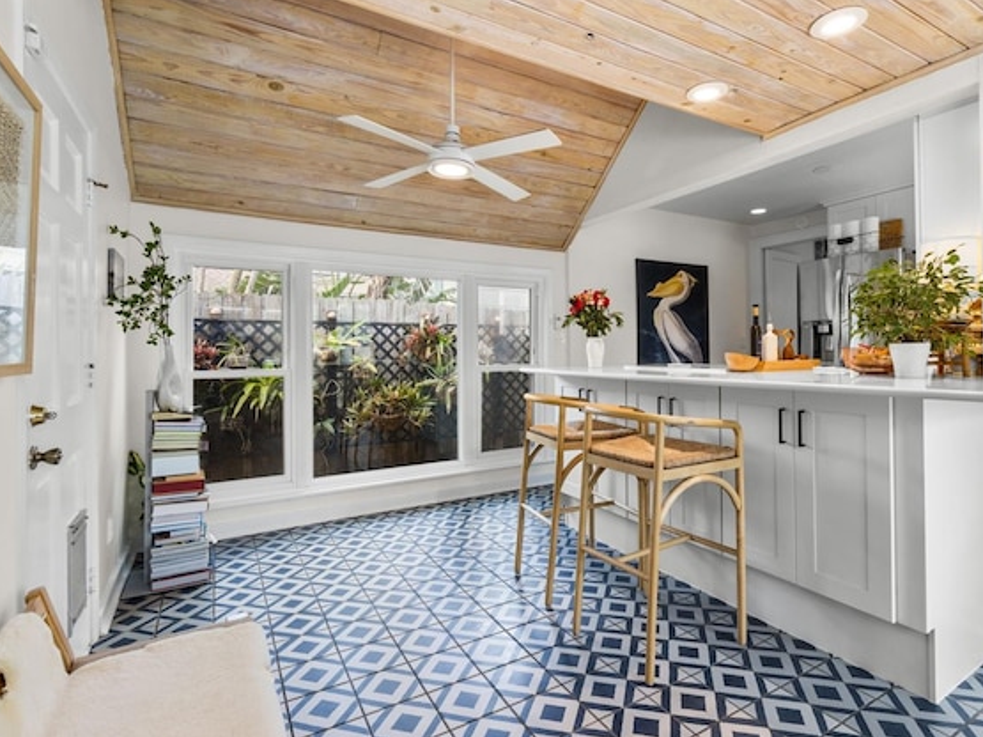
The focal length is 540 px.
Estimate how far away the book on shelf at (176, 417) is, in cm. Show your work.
Opposite edges: (150, 417), (202, 418)
Actual size ≈ 26.1 cm
Size in the image = √((202 - 150)² + (418 - 417)²) = 52 px
Distance = focal length · actual size / size in the image = 540 · 26.1 / 52 = 271.0 cm
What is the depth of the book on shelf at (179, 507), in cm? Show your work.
Opposite edges: (151, 512), (208, 503)
Actual size ≈ 29.1 cm
Size in the image = √((208 - 151)² + (512 - 503)²) = 58 px
Distance = focal length · actual size / size in the image = 540 · 29.1 / 58 = 270.9 cm
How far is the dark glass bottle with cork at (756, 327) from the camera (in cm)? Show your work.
Opposite edges: (756, 304), (756, 356)
Actual size ≈ 31.3 cm
Size in the image = 356 - 304 = 52 px
Distance = focal length · actual size / size in the image = 540 · 31.3 / 52 = 325.0 cm
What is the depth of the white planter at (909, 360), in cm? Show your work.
Opposite edges: (889, 353), (930, 353)
Actual size ≈ 15.0 cm
Size in the image = 930 - 889 = 41 px
Distance = focal length · actual size / size in the image = 540 · 15.0 / 41 = 197.6 cm
